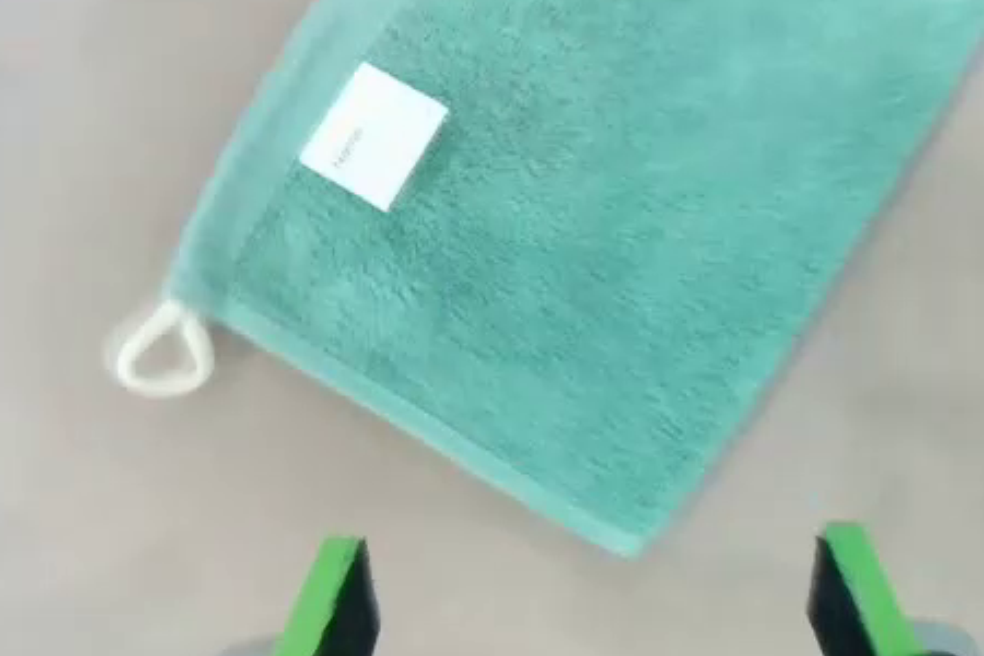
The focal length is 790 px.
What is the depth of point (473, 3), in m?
0.207
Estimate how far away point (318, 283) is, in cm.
21.5
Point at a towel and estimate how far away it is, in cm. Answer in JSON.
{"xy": [646, 143], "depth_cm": 22.0}
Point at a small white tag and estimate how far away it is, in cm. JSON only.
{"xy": [372, 141], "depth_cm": 21.0}
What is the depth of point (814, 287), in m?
0.236
